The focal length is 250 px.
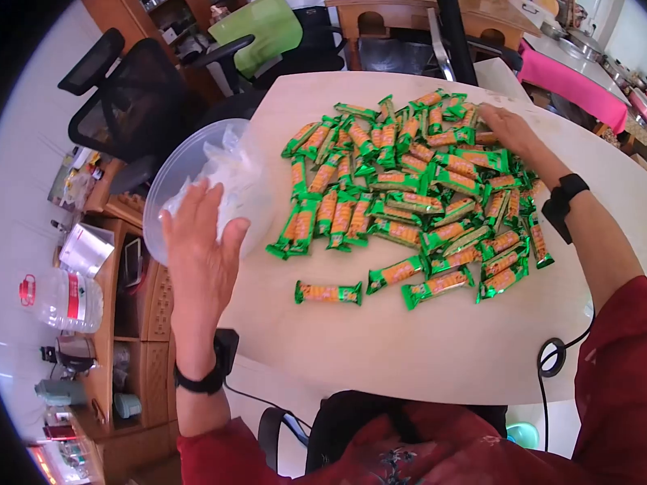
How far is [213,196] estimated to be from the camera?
0.240 meters

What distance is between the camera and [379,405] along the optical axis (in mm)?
406

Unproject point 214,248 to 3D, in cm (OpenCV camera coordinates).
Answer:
(-10.3, 0.4, 21.9)

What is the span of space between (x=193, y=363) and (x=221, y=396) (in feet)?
0.277

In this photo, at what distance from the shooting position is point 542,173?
8.07 inches

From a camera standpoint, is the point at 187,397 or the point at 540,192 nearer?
the point at 187,397

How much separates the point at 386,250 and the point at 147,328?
1164 mm

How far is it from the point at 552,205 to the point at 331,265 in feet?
1.031

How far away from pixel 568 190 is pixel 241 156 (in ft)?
1.498

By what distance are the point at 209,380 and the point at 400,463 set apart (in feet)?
0.796

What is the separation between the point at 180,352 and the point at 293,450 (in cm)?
99.3

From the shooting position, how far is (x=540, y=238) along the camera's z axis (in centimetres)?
25.7

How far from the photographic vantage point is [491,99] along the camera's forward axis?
0.359 metres

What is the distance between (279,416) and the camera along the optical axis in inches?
16.02

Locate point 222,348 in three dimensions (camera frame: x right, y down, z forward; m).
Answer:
(-0.127, 0.126, 0.267)

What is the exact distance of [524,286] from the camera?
255mm

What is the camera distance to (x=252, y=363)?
357mm

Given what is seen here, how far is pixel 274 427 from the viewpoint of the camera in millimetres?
390

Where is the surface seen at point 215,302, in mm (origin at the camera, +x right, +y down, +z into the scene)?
(-103, 55, 215)
